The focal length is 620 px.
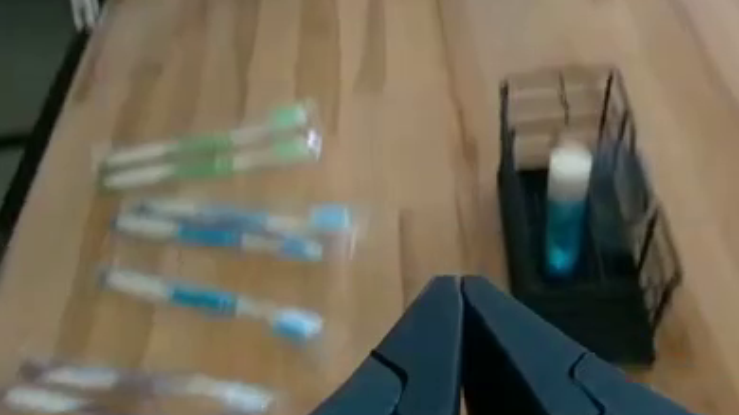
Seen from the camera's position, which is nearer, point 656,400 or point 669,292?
point 656,400

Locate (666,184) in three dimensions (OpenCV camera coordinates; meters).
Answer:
(0.215, -0.016, 0.429)

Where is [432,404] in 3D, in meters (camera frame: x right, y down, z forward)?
(0.007, 0.020, 0.062)

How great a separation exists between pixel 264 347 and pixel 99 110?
1.037 ft

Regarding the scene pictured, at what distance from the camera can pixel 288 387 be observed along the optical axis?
0.40 metres

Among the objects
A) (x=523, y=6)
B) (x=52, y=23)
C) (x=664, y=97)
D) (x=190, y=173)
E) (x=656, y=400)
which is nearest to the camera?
(x=656, y=400)

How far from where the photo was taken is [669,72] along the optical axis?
1.605 ft

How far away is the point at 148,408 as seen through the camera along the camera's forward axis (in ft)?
1.34

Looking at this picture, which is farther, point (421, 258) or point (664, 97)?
point (664, 97)

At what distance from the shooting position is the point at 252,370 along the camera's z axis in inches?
16.12

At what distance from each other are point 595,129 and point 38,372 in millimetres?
443

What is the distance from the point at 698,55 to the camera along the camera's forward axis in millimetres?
494

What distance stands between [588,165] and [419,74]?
24.6 centimetres

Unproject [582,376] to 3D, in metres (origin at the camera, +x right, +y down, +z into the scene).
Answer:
(0.024, 0.019, 0.067)

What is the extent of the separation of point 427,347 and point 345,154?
0.43 metres

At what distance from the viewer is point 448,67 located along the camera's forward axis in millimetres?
542

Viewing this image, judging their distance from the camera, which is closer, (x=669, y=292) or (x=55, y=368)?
(x=669, y=292)

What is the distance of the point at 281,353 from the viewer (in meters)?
0.41

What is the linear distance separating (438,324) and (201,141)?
491mm

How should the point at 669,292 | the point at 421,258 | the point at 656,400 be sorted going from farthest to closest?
the point at 421,258 → the point at 669,292 → the point at 656,400

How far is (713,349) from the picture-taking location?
35.7 cm

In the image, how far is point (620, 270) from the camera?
35.6 cm

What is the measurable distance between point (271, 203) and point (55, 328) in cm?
17.8
